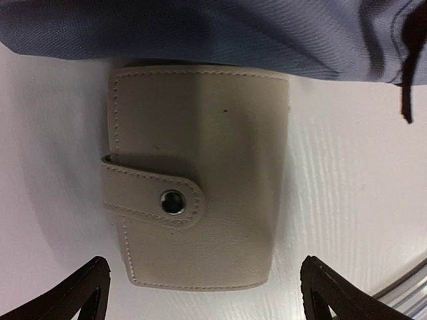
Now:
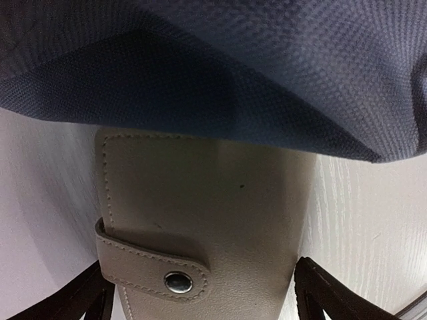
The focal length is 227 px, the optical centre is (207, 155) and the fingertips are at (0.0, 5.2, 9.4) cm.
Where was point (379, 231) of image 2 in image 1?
[363, 182]
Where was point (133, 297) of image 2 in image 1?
[131, 230]
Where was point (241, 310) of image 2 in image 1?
[233, 243]
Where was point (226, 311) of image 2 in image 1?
[218, 244]
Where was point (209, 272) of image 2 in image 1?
[201, 191]
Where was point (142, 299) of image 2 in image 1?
[139, 231]
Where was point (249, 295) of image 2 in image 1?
[239, 224]
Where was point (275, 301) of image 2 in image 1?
[263, 236]
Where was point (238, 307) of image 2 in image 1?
[230, 239]
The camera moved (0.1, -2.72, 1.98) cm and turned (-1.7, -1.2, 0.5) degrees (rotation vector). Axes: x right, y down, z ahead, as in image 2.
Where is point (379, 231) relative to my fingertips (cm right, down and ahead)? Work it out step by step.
Match in image 1: (363, 182)
Lens distortion: too large to triangulate
Depth by eye ~ 9.7 cm
Right of the camera ~ 9.6 cm
Down from the camera ~ 4.2 cm
From the fingertips = (right, down, depth) - fingertips = (9.6, 4.2, 9.7) - (0.0, 5.2, 9.4) = (9.6, -1.0, 0.3) cm
Between the fingers? no
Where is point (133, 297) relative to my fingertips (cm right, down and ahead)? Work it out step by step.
Match in image 1: (131, 230)
Lens distortion: too large to triangulate
Depth by eye ~ 7.6 cm
Right of the camera ~ -3.0 cm
Down from the camera ~ 5.7 cm
From the fingertips = (right, down, depth) - fingertips = (-3.0, 5.7, 7.6) - (0.0, 5.2, 9.4) = (-3.0, 0.5, -1.8) cm
Between the fingers? maybe
